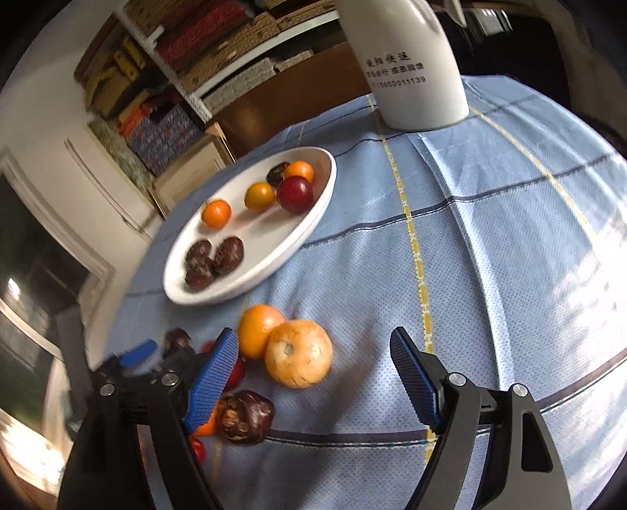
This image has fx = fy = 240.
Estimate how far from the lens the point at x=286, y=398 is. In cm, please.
approximately 14.5 cm
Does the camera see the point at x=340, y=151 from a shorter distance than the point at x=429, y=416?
nope
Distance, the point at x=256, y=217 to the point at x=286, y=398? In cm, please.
approximately 22.5 cm
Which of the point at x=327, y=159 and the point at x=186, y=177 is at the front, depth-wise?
the point at x=327, y=159
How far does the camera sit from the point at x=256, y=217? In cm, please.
approximately 30.0 cm
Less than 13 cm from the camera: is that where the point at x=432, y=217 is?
nope
